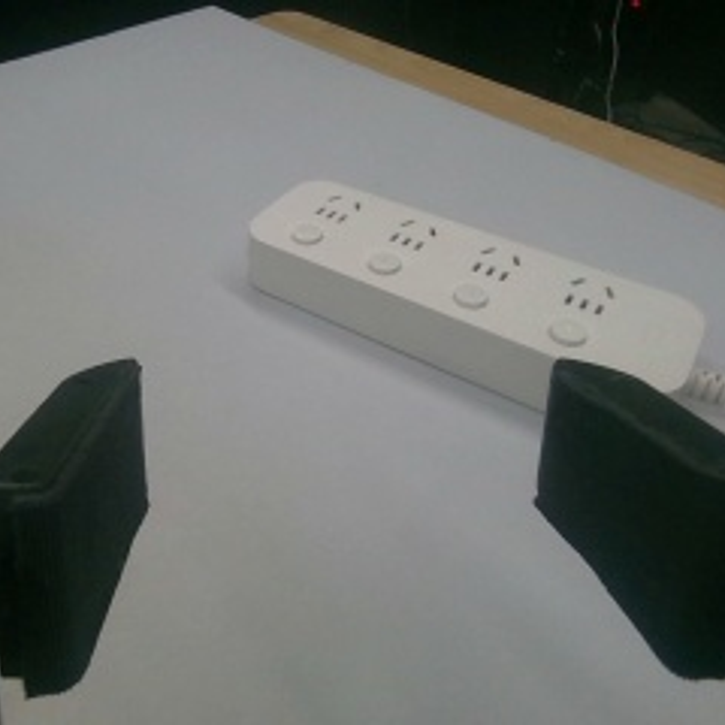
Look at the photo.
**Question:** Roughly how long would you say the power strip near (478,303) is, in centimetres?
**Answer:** 19.1 centimetres

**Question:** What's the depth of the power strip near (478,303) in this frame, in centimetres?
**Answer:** 27.5 centimetres

